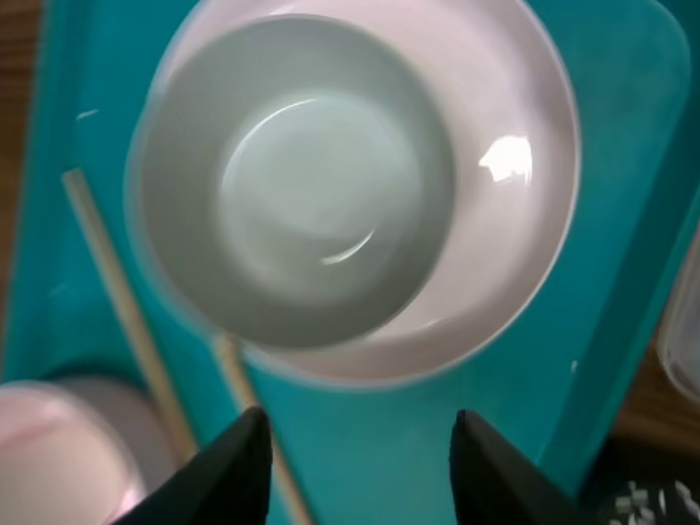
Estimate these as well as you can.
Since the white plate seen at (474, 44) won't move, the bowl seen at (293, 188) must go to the right in the image to meet it.
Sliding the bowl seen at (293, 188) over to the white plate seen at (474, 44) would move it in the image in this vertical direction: up.
